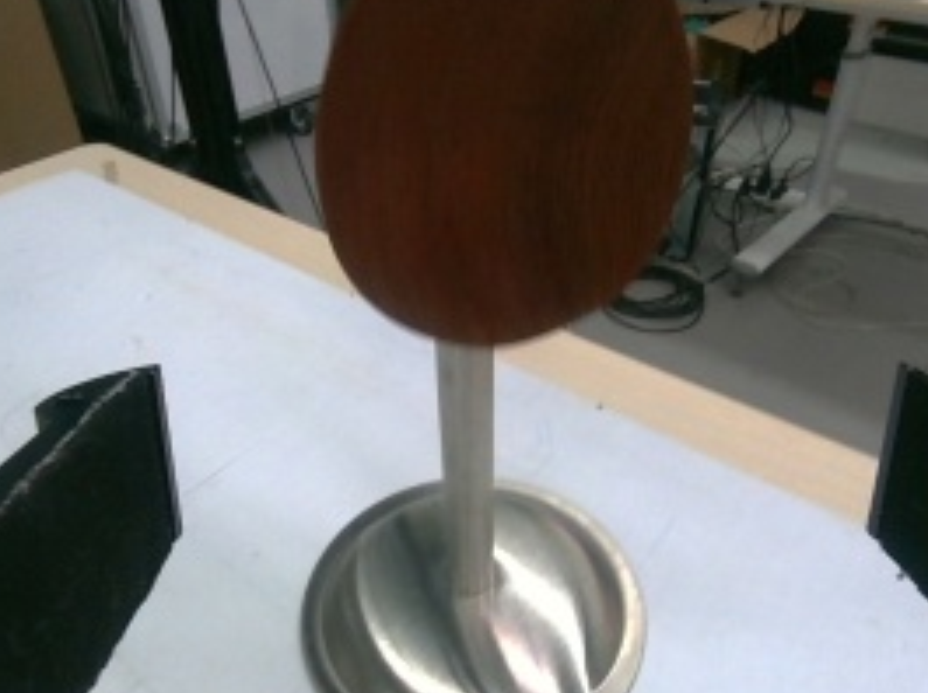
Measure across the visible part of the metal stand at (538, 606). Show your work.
True size ~ 13.8 cm
Edge pixels: (367, 513), (640, 662)
Apparent size = sqrt((640 - 367)**2 + (662 - 513)**2) = 311 px
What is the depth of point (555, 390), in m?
0.443
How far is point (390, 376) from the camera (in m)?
0.458
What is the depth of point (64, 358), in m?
0.490
